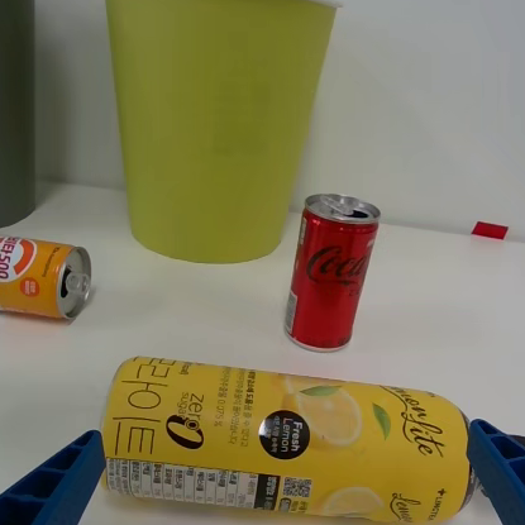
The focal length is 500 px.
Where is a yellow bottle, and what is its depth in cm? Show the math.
Pixel: (290, 443)
Opposite edges: (282, 510), (298, 375)
Apparent size = √((298 − 282)² + (510 − 375)²) = 136 px
Physical size ≈ 6.0 cm
Depth = focal length × physical size / apparent size = 500 × 6.0 / 136 = 22.1 cm
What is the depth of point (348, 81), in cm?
55.1
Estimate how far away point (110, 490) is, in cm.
21.6
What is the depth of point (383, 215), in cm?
63.3
